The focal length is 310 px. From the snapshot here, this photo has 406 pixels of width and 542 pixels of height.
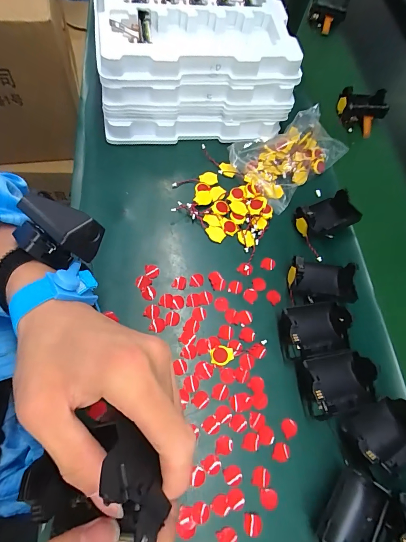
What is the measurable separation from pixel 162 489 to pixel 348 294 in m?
0.287

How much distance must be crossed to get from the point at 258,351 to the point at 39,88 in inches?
20.79

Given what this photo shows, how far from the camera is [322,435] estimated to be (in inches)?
12.09

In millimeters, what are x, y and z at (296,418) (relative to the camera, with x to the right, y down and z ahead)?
(94, 148, 312)

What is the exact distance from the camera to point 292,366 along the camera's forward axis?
328mm

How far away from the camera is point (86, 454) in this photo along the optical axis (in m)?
0.151

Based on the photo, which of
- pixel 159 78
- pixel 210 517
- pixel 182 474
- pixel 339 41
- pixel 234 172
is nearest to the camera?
pixel 182 474

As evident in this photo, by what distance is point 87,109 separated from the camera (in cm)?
40.8

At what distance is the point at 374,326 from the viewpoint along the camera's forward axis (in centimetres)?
34.8

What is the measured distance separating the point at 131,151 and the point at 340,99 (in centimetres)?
34.7

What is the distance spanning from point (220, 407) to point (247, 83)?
379 millimetres

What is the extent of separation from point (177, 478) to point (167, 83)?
39.7cm

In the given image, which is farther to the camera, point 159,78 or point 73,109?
point 73,109

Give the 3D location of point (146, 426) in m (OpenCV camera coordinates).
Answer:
(-0.027, 0.075, 0.149)

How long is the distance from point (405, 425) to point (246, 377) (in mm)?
159

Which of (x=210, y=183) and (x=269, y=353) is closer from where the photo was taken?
(x=269, y=353)

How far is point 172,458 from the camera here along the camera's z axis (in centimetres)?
14.8

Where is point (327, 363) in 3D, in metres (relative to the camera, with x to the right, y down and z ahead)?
(0.127, 0.094, 0.316)

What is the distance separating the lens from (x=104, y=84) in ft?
1.211

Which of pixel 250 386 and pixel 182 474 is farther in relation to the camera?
pixel 250 386

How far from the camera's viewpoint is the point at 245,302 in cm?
35.3

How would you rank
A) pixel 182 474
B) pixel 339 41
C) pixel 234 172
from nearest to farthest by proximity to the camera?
pixel 182 474 < pixel 234 172 < pixel 339 41

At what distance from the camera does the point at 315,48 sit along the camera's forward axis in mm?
626
